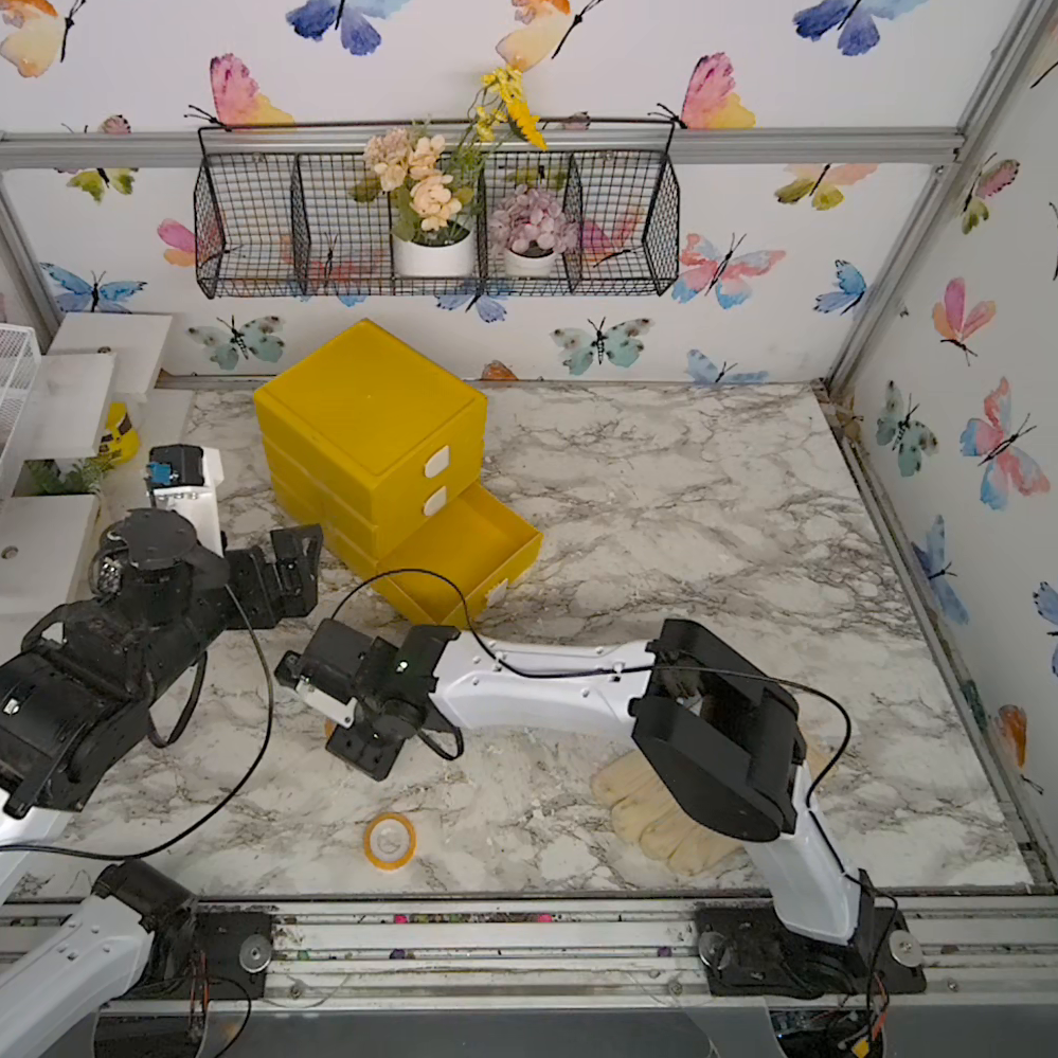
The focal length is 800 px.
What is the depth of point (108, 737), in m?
0.453
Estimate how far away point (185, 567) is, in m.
0.482
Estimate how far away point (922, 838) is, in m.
0.829
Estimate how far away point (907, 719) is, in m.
0.907
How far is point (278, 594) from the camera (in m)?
0.605
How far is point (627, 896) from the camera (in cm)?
80.4
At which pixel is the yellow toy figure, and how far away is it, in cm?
(120, 437), 107.8 cm
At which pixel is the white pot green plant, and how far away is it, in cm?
(38, 478), 96.6 cm
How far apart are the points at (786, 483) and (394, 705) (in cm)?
73.4
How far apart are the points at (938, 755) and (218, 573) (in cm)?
81.7
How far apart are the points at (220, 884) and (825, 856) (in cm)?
55.7
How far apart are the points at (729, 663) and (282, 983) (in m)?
0.527
